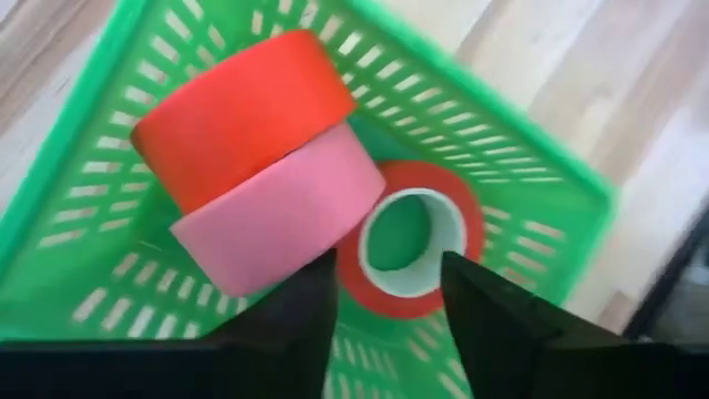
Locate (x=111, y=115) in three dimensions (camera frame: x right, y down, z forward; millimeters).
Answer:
(-63, -22, 91)

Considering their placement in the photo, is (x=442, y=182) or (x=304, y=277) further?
(x=442, y=182)

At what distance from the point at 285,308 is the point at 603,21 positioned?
0.268 m

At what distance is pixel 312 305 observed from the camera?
72 millimetres

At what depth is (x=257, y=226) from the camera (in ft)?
0.293

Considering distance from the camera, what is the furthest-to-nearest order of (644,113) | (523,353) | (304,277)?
1. (644,113)
2. (304,277)
3. (523,353)

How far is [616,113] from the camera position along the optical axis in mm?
243

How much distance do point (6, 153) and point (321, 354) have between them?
0.461 ft

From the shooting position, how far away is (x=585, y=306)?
262 millimetres

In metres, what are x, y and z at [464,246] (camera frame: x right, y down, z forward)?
(0.047, 0.019, 0.157)

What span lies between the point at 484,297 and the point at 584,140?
211 mm

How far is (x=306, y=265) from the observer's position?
0.304 feet

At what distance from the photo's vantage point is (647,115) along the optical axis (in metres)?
0.255

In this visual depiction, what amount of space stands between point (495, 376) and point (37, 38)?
181 mm

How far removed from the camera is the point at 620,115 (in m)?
0.245

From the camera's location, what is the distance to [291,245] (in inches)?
3.61

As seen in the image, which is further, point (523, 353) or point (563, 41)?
point (563, 41)

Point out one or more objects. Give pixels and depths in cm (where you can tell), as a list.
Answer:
- green basket [90, 239]
- pink roll [277, 205]: 8.9 cm
- red tape roll [410, 239]: 17.4 cm
- orange-red roll [245, 105]
